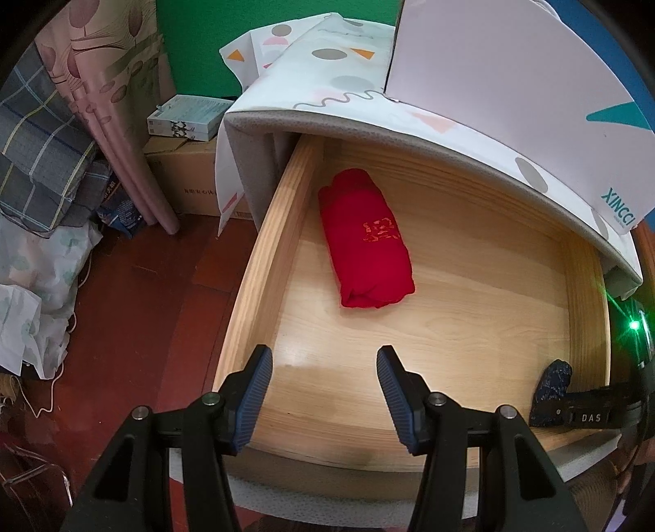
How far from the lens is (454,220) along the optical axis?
0.269m

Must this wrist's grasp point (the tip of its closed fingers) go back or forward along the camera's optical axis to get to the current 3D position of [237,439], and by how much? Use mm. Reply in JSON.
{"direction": "back", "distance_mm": 69}

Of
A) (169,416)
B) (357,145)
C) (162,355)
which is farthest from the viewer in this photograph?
(162,355)

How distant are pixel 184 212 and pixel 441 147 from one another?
0.691 m

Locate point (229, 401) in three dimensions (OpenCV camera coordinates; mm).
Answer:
(-32, 40, 73)

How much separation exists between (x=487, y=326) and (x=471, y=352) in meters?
0.036

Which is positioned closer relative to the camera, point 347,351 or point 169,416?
point 169,416

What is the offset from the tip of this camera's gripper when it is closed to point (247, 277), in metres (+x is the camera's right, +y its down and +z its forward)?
(-0.049, -0.038, 0.025)

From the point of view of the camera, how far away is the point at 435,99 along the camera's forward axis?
0.121 m

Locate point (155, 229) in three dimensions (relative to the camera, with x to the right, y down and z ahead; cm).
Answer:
(-50.7, -15.6, 62.2)

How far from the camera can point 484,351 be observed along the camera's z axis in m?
0.216

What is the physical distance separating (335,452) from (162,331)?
58.0 cm

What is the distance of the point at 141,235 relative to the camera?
24.14 inches

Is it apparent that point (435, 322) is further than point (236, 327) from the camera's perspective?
Yes

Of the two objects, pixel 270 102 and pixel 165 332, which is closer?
pixel 270 102

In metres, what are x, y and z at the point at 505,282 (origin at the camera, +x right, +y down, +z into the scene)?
(0.218, 0.001, 0.246)

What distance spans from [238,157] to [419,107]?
0.434 ft

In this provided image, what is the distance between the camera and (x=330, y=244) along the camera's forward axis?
223 millimetres

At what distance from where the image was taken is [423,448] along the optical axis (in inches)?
2.37

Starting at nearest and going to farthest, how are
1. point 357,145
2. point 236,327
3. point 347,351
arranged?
point 236,327, point 347,351, point 357,145

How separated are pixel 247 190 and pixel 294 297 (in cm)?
10.3

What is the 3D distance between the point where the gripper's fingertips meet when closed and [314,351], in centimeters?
8.3

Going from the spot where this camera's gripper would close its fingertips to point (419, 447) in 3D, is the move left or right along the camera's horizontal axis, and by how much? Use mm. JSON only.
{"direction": "right", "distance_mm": 29}

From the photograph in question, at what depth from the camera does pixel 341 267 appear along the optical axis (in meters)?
0.205

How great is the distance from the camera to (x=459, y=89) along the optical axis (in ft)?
0.348

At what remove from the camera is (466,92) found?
106 millimetres

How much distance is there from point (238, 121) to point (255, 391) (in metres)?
0.148
